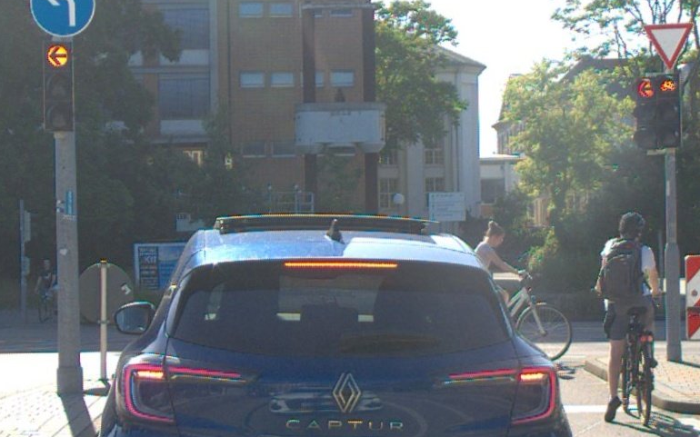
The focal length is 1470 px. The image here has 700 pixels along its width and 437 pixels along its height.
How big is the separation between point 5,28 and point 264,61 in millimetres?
29336

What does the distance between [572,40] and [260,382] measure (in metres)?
69.4

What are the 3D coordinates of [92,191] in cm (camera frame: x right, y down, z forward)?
(-934, -95, 5311)

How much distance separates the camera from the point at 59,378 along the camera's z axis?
679 inches

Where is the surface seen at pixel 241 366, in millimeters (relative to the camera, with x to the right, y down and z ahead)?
(-365, 473, 4902)

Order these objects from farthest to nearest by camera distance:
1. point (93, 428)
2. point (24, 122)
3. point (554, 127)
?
point (554, 127) → point (24, 122) → point (93, 428)

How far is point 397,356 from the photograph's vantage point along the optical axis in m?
4.90

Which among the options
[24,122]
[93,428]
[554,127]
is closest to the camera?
[93,428]

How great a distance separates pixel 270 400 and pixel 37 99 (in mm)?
61186

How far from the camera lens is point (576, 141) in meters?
76.5

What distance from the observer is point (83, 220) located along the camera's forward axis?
175 feet

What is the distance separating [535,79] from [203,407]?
75.3 meters

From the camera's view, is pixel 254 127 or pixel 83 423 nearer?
pixel 83 423

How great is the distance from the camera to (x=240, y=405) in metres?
4.88

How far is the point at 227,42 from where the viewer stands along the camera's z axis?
7951 cm

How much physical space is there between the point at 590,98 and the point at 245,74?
735 inches

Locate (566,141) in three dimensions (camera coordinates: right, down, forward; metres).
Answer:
(11.28, -3.80, 76.53)

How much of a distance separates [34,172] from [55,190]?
1.71m

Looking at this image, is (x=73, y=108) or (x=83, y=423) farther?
(x=73, y=108)

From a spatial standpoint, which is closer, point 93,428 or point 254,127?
point 93,428

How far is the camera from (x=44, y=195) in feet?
173

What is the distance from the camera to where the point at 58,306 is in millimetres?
43383

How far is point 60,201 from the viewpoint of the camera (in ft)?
172
